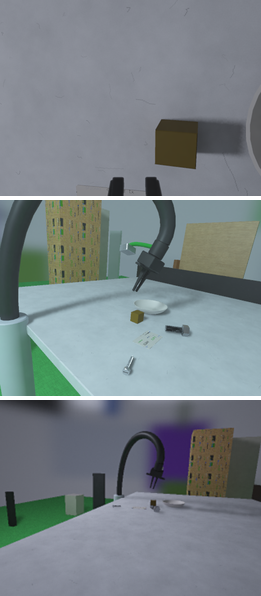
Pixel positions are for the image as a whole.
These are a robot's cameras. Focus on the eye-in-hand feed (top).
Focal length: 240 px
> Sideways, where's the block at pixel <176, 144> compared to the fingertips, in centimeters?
4 centimeters right.
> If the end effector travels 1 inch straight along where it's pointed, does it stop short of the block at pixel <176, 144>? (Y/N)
Y
